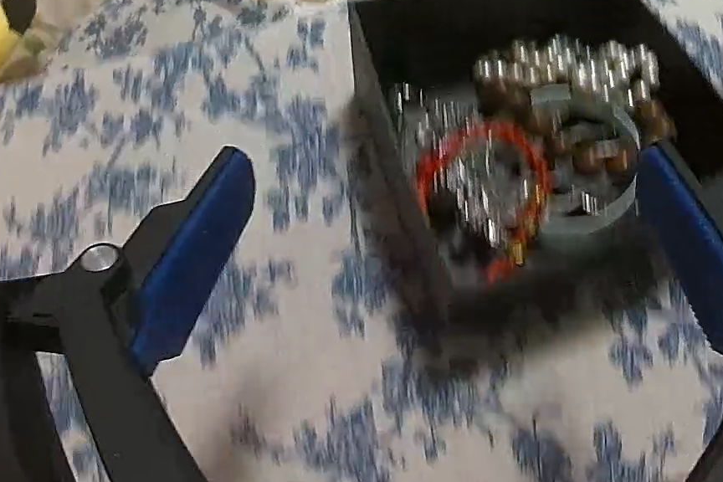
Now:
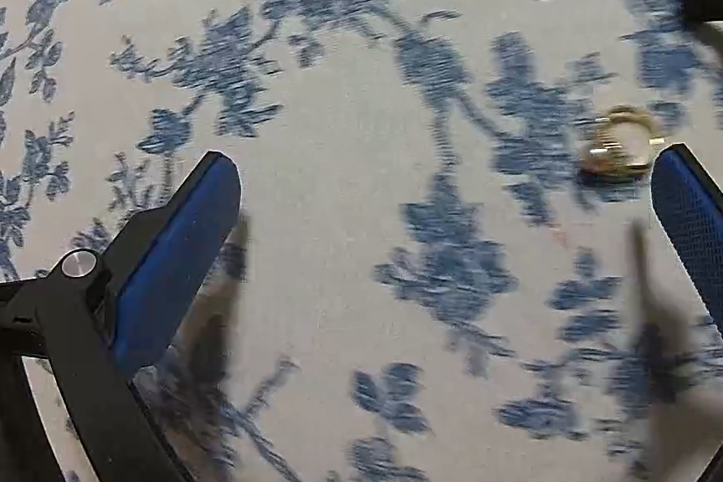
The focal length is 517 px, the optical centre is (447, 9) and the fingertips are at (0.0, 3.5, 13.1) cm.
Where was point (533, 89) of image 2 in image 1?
[621, 465]
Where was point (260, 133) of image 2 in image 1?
out of view
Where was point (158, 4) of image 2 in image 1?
[270, 382]
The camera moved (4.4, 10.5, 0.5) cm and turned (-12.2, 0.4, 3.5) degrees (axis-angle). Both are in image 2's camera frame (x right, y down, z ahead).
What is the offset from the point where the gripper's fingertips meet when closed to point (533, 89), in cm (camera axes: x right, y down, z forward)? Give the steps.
Match in image 1: (621, 465)
Lens distortion: too large to triangulate
Depth ≈ 14.5 cm
Right of the camera = (x − centre x) × depth ÷ focal length = (533 − 447) × 14.5 ÷ 517 = 2.4 cm
Down from the camera = (y − centre y) × depth ÷ focal length = (89 − 9) × 14.5 ÷ 517 = 2.2 cm
Offset = (right, down, depth) − fingertips = (2.4, 2.2, 14.5) − (0.0, 3.5, 13.1) = (2.4, -1.3, 1.4) cm
Between the fingers? no
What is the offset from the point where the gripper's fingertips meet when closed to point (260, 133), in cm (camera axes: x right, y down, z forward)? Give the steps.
Match in image 1: out of view, so can't triangulate
Depth ≈ 13.4 cm
Right of the camera ≈ -5.2 cm
Down from the camera ≈ 3.5 cm
Offset = (right, down, depth) − fingertips = (-5.2, 3.5, 13.4) − (0.0, 3.5, 13.1) = (-5.2, 0.0, 0.3) cm
Between the fingers? no
